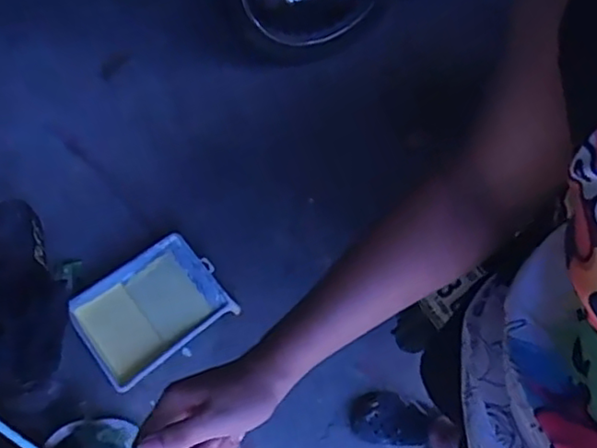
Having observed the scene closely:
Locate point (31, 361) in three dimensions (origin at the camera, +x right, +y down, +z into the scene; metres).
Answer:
(-0.541, 0.278, 1.249)

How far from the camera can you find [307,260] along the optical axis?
1.722 meters

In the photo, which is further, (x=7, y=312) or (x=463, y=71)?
(x=463, y=71)

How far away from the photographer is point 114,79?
1619mm

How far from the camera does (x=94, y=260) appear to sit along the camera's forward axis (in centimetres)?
152.9

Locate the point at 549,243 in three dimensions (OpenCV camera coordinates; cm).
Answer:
(17.8, 1.4, 45.0)

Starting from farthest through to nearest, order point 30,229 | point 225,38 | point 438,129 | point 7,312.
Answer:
point 438,129 → point 225,38 → point 30,229 → point 7,312

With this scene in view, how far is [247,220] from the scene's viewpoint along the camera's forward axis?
1.723m

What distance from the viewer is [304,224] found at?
173.3 centimetres

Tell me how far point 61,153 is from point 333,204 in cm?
74.2

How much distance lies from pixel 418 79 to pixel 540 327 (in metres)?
1.387

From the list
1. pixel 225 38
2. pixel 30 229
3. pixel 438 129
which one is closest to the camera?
pixel 30 229

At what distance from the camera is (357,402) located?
4.594 ft

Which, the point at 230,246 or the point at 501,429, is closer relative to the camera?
the point at 501,429

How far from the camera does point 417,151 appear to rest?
179.2 cm

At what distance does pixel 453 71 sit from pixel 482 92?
0.321ft

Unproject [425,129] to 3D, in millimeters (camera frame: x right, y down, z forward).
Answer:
(356, -267, 1761)

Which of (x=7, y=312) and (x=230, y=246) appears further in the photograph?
(x=230, y=246)

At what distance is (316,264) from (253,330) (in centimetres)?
25.8

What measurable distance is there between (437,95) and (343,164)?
0.321 meters

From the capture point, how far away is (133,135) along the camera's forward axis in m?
1.639

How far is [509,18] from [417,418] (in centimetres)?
106.0

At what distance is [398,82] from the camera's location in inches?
68.44
